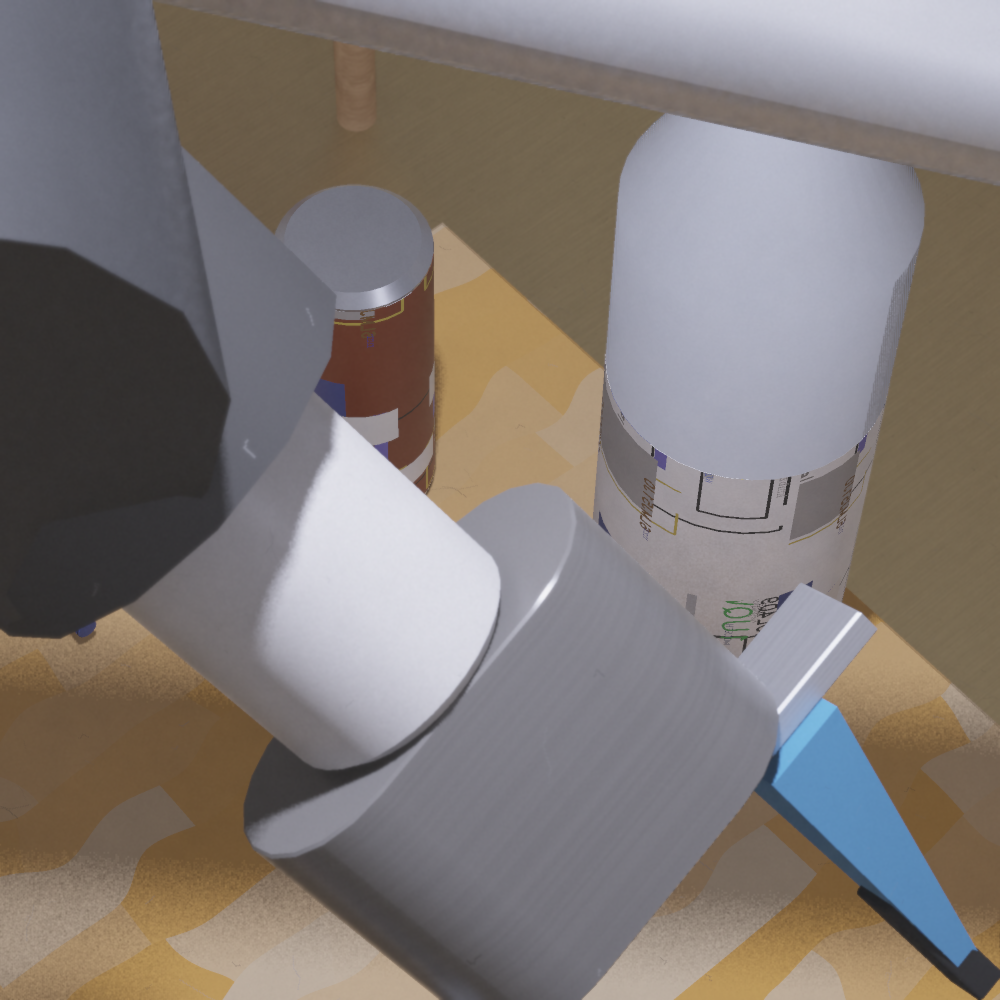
How far is the bottle located at x=749, y=362 from me, looking through this camera, in mm? A rough figure will do.
~815 millimeters

please estimate depth for point x=137, y=83
[mm] A rough figure will do.
~424 millimeters

Say whether point x=889, y=131 is located less than 760 millimeters from the camera that shot this.
yes

